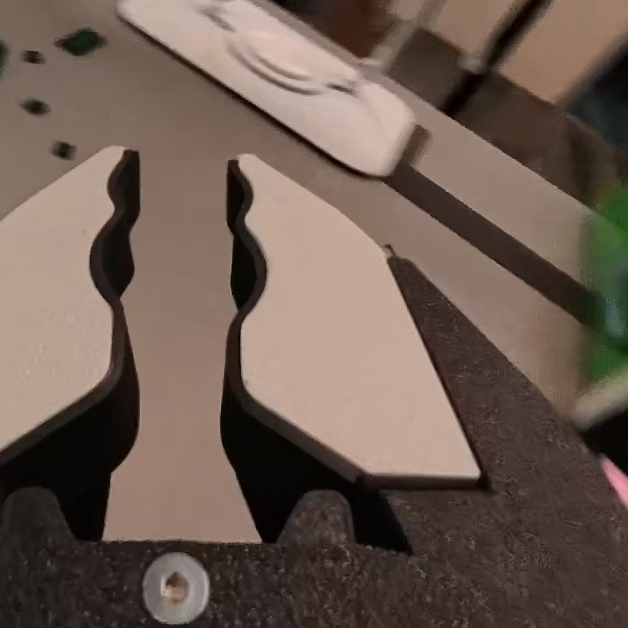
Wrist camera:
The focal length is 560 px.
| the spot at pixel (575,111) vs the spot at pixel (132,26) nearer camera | the spot at pixel (132,26) |
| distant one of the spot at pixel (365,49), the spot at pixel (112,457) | the spot at pixel (365,49) |
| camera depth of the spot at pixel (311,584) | 5.7 centimeters |
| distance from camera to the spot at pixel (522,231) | 45.5 centimeters |
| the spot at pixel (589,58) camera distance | 341.5 centimeters |
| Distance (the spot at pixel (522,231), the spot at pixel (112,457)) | 42.5 centimeters |
